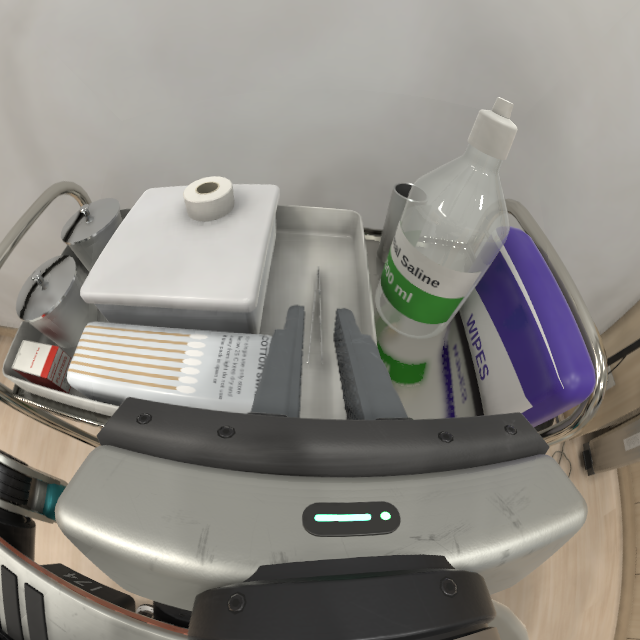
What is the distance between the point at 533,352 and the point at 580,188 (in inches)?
18.58

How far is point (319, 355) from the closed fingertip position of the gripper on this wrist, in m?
0.080

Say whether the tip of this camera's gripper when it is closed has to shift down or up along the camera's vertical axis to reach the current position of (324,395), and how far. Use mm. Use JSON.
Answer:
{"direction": "down", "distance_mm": 66}

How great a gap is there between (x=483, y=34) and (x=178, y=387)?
1.729 feet

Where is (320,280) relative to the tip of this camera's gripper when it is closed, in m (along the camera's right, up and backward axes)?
(0.001, 0.047, -0.128)

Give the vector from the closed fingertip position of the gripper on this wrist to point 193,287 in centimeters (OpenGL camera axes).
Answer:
(-10.1, 2.8, -1.2)

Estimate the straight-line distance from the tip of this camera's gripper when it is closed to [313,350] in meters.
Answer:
0.081

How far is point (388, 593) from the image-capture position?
27 millimetres

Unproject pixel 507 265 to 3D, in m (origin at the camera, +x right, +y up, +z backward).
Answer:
(0.171, 0.050, -0.228)

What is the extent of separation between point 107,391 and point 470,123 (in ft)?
1.783

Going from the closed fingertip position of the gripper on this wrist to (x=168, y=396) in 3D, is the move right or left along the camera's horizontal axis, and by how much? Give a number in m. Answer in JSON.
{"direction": "left", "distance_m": 0.113}

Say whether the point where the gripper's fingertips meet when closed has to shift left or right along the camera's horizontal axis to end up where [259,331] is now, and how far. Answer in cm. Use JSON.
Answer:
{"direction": "left", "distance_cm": 6.0}

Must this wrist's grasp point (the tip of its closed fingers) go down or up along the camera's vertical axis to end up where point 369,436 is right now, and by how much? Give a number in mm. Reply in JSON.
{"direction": "down", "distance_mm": 28}

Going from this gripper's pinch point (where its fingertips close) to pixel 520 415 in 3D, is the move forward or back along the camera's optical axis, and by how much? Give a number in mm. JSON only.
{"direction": "back", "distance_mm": 129}

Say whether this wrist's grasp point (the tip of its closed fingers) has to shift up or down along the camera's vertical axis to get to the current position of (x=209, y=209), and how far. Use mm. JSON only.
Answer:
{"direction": "up", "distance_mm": 108}

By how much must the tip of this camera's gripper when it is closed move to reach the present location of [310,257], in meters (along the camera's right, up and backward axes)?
(-0.011, 0.079, -0.148)

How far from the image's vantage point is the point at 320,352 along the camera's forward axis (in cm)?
28.4

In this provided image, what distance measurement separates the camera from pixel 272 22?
22.5 centimetres

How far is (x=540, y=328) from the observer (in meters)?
0.184

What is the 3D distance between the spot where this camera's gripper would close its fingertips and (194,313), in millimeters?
111
